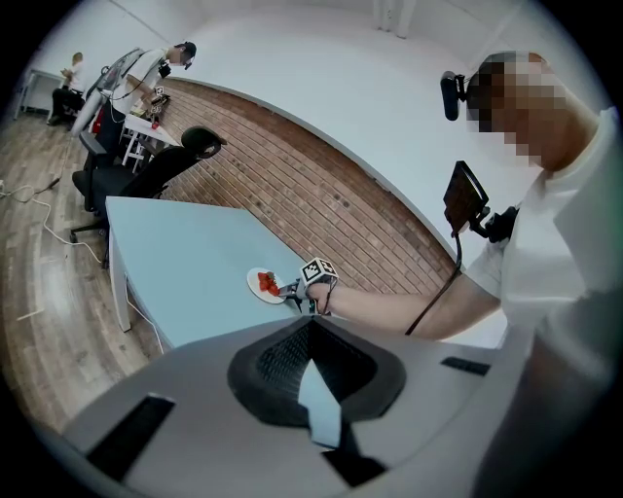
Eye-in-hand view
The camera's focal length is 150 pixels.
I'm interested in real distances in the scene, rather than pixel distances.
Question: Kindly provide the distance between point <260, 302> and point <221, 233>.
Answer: 33.0 centimetres.

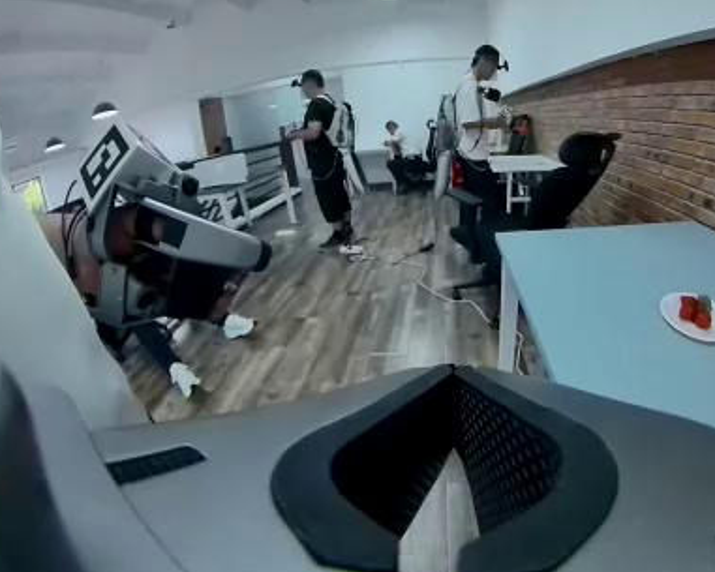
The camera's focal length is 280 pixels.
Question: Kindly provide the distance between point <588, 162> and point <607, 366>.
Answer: 90.3 centimetres.

